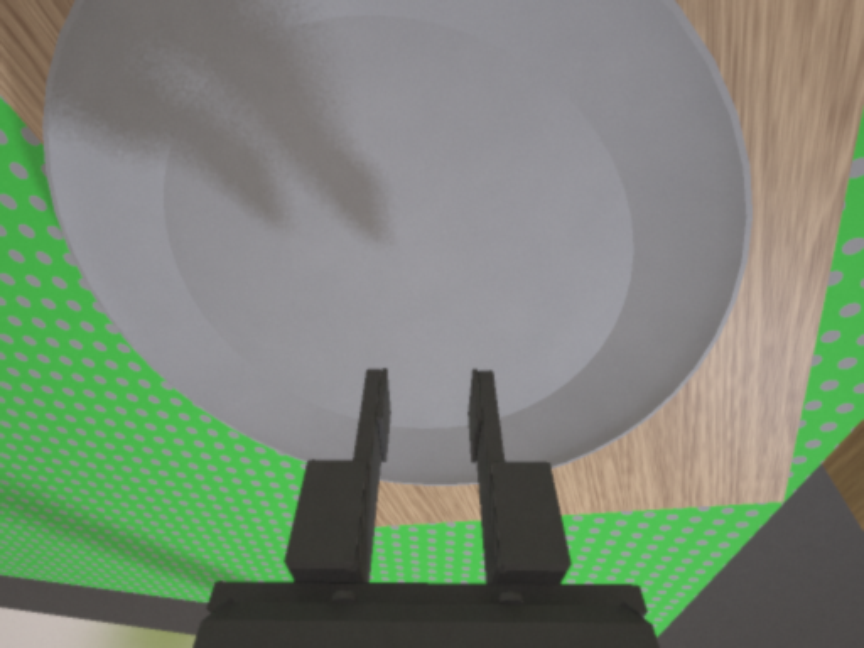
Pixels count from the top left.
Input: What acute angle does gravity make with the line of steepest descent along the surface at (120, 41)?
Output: 62 deg.
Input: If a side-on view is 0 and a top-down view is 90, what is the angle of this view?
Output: 50 deg.
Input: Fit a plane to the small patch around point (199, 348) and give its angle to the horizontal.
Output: 24 deg.
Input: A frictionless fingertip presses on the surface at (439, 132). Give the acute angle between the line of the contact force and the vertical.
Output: 0 deg.
